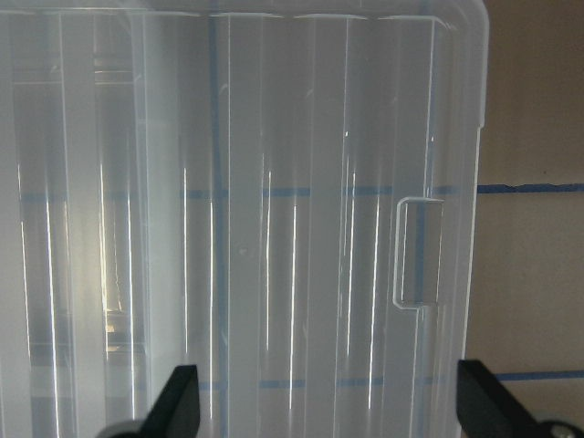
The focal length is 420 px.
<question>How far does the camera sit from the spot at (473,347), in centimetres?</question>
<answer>53.3 centimetres, roughly.</answer>
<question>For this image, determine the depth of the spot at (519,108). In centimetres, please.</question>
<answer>49.7 centimetres or so.</answer>
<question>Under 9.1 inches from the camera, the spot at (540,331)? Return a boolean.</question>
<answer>false</answer>
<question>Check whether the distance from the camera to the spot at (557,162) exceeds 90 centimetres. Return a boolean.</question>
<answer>false</answer>
